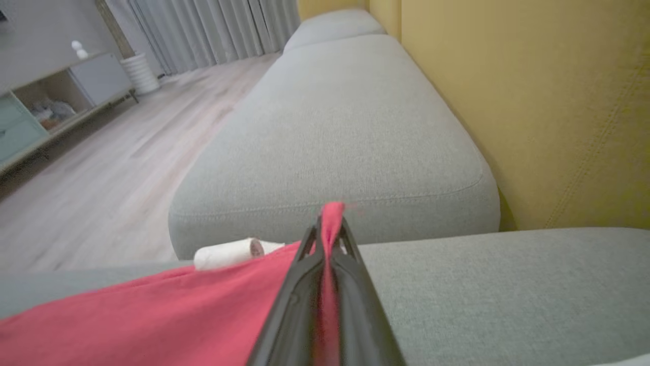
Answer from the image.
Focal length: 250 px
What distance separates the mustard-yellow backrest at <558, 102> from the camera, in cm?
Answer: 28.7 cm
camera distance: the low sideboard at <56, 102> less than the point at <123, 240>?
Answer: No
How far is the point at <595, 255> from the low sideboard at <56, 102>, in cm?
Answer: 296.6 cm
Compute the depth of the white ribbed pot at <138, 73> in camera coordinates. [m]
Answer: 2.469 m
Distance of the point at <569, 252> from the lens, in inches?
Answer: 8.7 in
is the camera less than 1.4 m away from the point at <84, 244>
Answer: Yes
